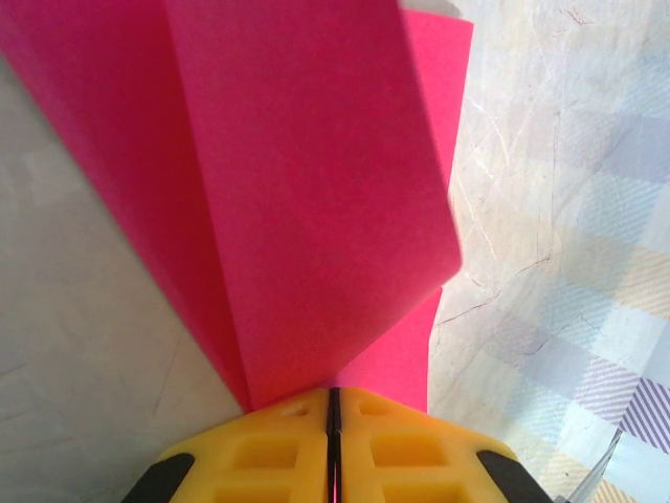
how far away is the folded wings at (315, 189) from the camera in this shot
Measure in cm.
6.8 centimetres.

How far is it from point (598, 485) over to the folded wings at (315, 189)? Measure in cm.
75.3 centimetres.

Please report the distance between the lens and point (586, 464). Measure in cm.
45.3 centimetres.

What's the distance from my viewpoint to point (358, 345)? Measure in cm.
8.8 centimetres.

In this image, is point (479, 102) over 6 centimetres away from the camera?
Yes.

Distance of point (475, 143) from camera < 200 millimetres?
Yes.

